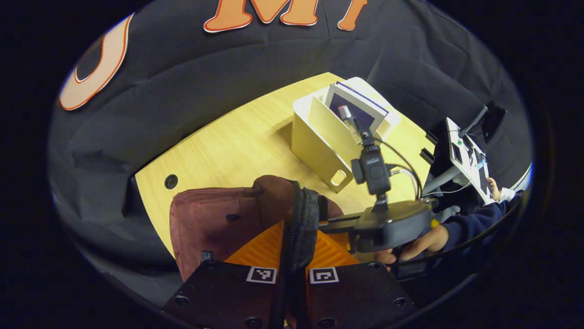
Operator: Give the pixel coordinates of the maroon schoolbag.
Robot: (x=203, y=223)
